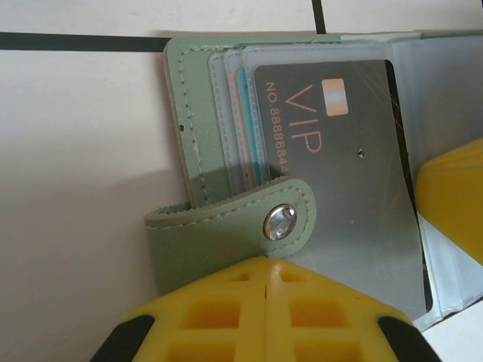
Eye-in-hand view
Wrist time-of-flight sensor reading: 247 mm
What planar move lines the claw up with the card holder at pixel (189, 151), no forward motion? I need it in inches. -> 0.8 inches left and 1.2 inches up
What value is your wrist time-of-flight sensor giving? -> My wrist time-of-flight sensor reads 247 mm.
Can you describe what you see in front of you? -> A green card holder with a snap strap lies open on a white tiled surface, showing a grey VIP card in a clear sleeve, with yellow gripper parts at the edges of the view.
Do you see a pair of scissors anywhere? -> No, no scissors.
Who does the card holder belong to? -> I can't tell from the photo.
